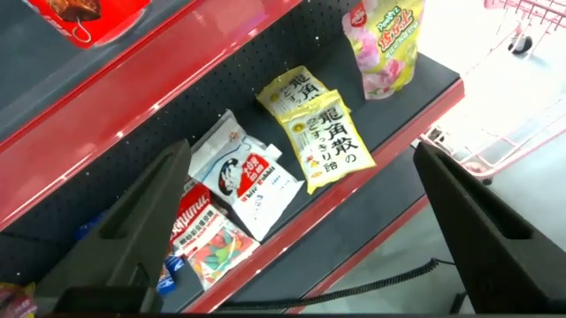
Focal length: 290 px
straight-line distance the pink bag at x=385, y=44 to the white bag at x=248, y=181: 34.6 centimetres
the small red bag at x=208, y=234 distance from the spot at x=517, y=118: 108.3 centimetres
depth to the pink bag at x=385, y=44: 50.8 centimetres
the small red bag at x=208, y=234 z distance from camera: 53.9 centimetres
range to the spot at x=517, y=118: 100.0 centimetres
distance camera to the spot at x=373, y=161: 52.6 centimetres
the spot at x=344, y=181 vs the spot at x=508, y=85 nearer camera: the spot at x=344, y=181
